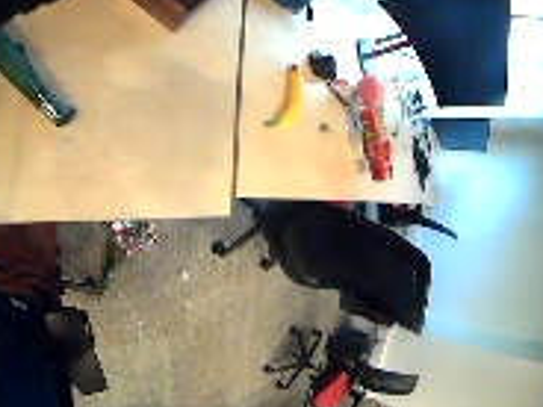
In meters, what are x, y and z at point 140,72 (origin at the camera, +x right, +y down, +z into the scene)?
(-0.163, -0.167, 0.232)

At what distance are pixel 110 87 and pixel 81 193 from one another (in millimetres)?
133

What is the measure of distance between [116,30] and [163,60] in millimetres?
80

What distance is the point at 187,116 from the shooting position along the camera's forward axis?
277 mm

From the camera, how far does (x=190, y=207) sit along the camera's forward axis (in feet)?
0.916

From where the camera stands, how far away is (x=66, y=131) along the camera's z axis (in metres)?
0.185

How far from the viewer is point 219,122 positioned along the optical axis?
1.003 feet

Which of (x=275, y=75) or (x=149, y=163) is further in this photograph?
(x=275, y=75)

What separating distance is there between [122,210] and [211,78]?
216 millimetres

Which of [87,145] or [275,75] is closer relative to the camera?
[87,145]

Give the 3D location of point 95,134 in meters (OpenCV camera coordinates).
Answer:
(-0.199, -0.079, 0.207)

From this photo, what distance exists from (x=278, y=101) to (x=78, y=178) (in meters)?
0.320

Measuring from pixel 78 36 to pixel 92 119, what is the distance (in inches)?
4.74

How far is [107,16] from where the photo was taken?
19.3cm

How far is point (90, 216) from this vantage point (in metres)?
0.205

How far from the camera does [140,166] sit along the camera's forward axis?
240mm

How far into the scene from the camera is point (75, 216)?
195mm

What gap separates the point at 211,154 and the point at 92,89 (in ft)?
0.570

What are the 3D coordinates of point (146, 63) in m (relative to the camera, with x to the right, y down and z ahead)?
(-0.158, -0.181, 0.234)

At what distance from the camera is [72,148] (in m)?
0.191
